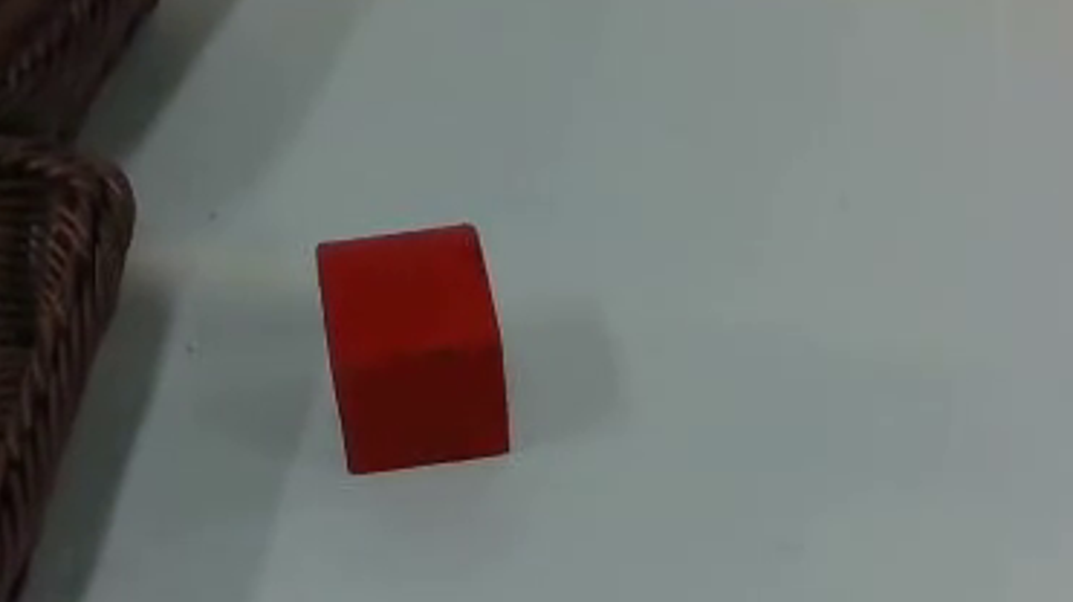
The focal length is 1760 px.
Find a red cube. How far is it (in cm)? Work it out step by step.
Pixel: (415, 348)
Edges: (398, 232), (429, 464)
Apparent size = sqrt((429 - 398)**2 + (464 - 232)**2) = 234 px
Real size ~ 6.7 cm
Depth = focal length * real size / apparent size = 1760 * 6.7 / 234 = 50.4 cm
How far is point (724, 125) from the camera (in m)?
0.612
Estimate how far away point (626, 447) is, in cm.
51.8
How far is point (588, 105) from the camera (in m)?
0.625
